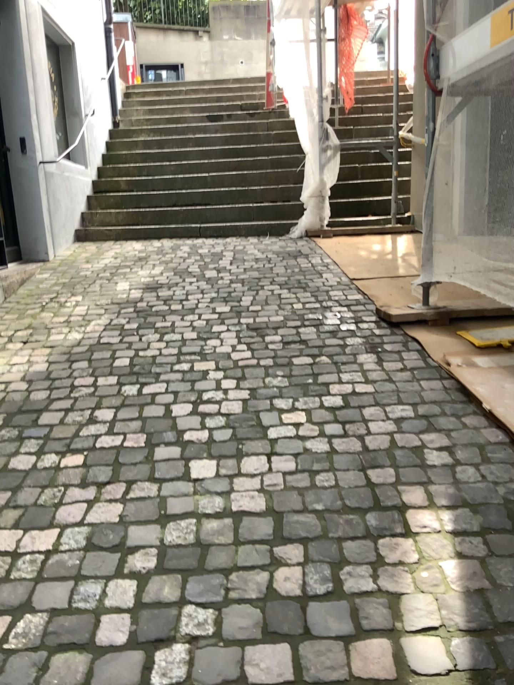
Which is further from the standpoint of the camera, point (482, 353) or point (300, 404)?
point (482, 353)

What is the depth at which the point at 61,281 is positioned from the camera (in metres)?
4.10

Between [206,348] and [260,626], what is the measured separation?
5.49ft

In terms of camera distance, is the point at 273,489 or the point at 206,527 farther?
the point at 273,489

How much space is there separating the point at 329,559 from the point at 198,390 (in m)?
1.09

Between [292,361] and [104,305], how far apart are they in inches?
58.2

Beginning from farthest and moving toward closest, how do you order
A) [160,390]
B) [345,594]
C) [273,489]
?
1. [160,390]
2. [273,489]
3. [345,594]

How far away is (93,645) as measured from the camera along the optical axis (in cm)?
124

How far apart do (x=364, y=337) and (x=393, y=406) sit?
72cm

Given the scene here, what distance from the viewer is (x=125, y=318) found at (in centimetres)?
328

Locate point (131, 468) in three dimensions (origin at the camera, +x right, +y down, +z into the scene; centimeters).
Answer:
(-41, 44, 188)

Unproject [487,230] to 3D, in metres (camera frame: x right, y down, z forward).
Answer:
(0.96, -0.44, 2.36)

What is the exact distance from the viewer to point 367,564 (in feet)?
4.65

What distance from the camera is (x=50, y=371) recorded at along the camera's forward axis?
8.59 ft

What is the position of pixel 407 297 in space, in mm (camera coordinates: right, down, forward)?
(886, -223, 3320)

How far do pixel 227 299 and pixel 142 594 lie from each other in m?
2.33

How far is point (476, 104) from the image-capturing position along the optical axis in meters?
2.36

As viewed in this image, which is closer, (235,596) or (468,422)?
(235,596)

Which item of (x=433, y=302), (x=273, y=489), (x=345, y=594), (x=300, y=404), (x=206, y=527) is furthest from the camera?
(x=433, y=302)

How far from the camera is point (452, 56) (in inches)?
98.0

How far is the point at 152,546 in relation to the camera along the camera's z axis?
4.99 ft

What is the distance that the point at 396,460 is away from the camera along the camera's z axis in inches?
72.7

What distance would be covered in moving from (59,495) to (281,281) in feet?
8.03
